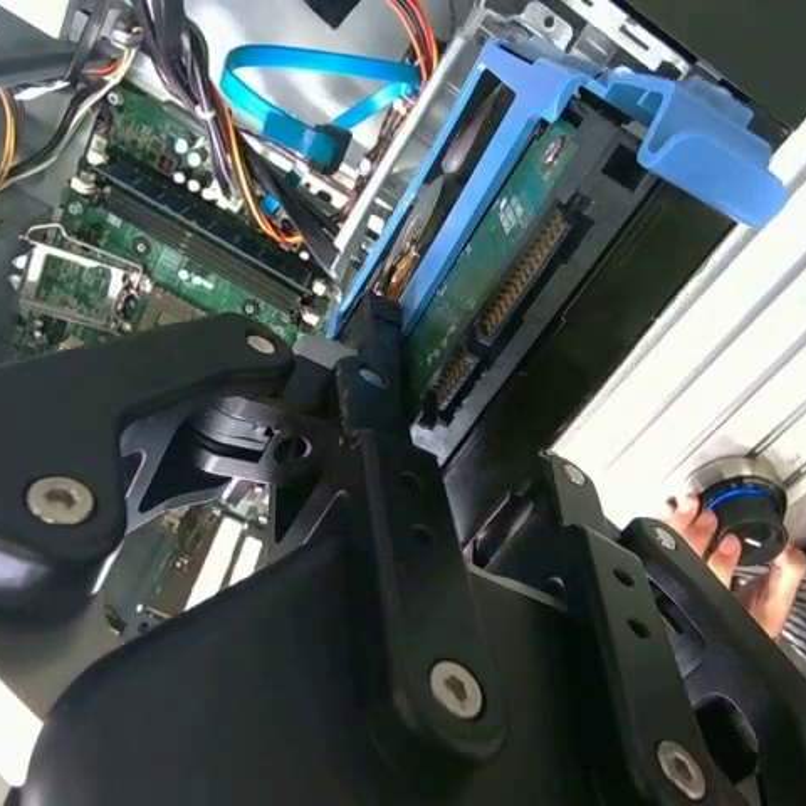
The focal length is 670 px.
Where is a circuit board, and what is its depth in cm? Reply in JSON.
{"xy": [481, 289], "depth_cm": 12.6}
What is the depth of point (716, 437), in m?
0.470
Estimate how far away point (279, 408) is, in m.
0.106
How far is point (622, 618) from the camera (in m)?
0.083
